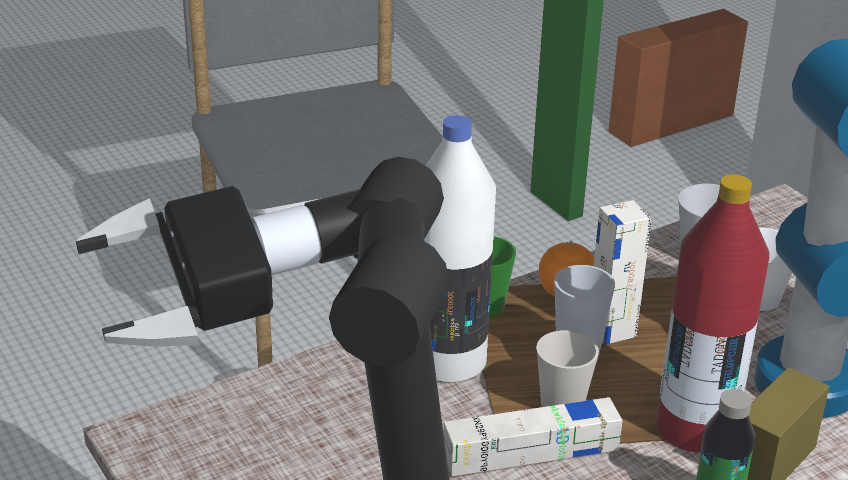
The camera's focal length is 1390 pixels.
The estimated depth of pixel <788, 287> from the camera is 1.8 m.
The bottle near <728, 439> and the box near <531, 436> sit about 0.2 m from each other.
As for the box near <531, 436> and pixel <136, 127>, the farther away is pixel <136, 127>.
